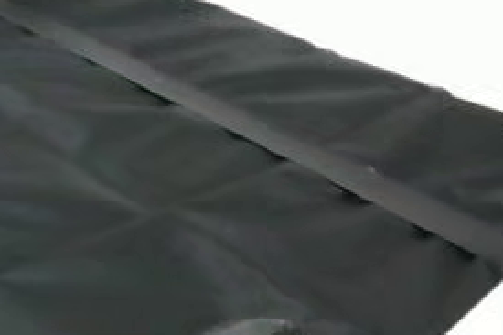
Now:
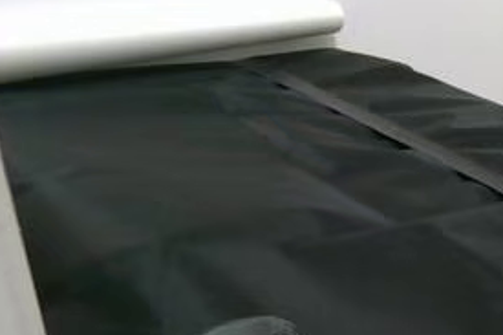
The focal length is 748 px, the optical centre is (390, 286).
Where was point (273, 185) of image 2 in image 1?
[1, 176]
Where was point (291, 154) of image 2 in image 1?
[28, 128]
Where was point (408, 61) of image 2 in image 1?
out of view
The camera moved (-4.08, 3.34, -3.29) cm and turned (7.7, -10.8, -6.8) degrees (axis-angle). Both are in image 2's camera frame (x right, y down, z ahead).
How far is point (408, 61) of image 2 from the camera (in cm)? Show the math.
Same point in image 1: out of view, so can't triangulate
Depth ≈ 66.8 cm
